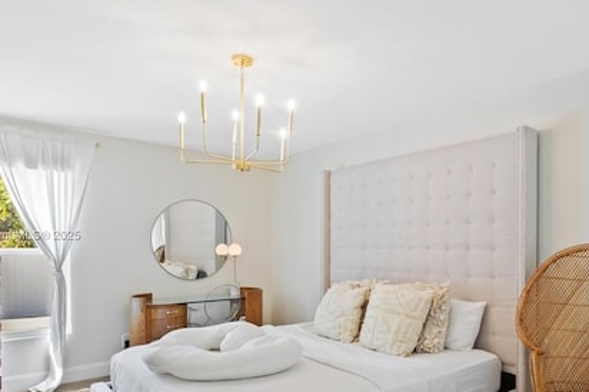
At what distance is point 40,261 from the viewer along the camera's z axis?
424cm

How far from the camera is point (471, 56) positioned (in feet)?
7.96

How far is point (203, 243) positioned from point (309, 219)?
1243 millimetres

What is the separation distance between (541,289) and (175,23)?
2562 millimetres

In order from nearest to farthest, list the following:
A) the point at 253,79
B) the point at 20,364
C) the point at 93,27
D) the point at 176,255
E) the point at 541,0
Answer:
1. the point at 541,0
2. the point at 93,27
3. the point at 253,79
4. the point at 20,364
5. the point at 176,255

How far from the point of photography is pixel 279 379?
2178 mm

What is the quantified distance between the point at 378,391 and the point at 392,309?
0.88 m

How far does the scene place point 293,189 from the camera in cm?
512

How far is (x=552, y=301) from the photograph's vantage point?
7.87 feet

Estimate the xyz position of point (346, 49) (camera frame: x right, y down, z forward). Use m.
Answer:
(0.31, -0.81, 2.41)

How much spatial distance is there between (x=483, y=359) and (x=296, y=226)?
9.33 feet

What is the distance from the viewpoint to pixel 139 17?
7.28 feet

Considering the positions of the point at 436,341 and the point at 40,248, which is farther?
the point at 40,248

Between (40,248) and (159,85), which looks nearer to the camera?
(159,85)

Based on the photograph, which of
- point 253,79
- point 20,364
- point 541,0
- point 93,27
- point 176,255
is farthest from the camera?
point 176,255

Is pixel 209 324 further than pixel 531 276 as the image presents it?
Yes

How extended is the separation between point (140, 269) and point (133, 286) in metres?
0.19

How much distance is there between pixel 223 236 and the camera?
510 centimetres

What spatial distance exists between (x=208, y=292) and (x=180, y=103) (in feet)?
7.60

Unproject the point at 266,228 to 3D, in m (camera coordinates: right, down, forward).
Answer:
(-0.33, 0.43, 5.44)

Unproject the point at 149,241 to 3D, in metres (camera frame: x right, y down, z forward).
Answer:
(-1.49, 0.50, 4.66)

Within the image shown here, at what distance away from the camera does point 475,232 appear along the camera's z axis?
292cm

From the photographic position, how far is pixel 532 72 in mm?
2594
